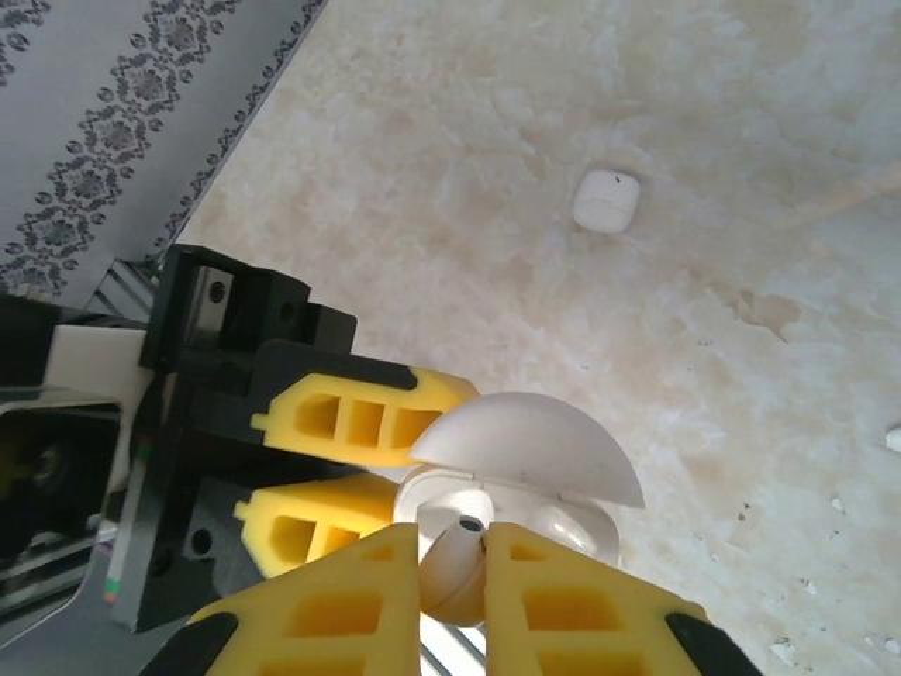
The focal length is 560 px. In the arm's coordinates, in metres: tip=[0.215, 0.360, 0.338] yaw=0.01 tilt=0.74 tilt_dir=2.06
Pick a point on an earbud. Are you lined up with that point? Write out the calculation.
Earbud: at (458, 575)
Where the gripper would land if it went straight down: (454, 553)
Error right in the image ≈ 0.004 m
Error up in the image ≈ -0.001 m
Image right, in the arm's axes = (cos(yaw), sin(yaw)) = (cos(0.01), sin(0.01)) = (1.000, 0.010)
Image up, in the arm's axes = (-sin(yaw), cos(yaw)) = (-0.010, 1.000)
Move = error right × image right + error up × image up = 0.004 × (1.000, 0.010) + (-0.001) × (-0.010, 1.000) = (0.004, -0.001) m
New position = tip + move = (0.215, 0.360) + (0.004, -0.001) = (0.219, 0.359) m
Length of the move = √(0.004² + (-0.001)²) = 0.004 m
Lined up (within 0.02 m)? 0.004 < 0.02, so yes
